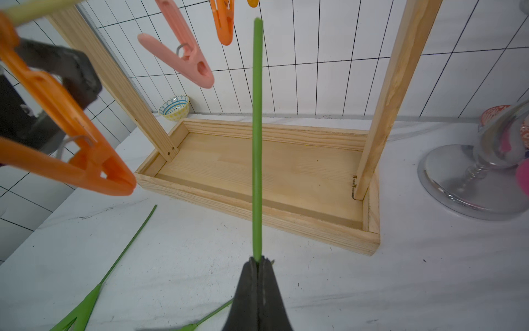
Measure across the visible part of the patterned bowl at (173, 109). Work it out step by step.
True span ≈ 10.9 cm
Edge pixels: (162, 115), (188, 103)
Span in the image = √((188 − 162)² + (115 − 103)²) = 29 px
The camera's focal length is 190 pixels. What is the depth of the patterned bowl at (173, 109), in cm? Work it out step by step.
Distance from the camera = focal length × true span / span in the image = 190 × 10.9 / 29 = 71.4 cm
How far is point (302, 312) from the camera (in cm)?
28.5
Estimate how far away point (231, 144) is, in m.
0.554
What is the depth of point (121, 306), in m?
0.346
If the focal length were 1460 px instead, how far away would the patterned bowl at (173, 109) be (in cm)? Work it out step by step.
Distance from the camera = focal length × true span / span in the image = 1460 × 10.9 / 29 = 548.8 cm
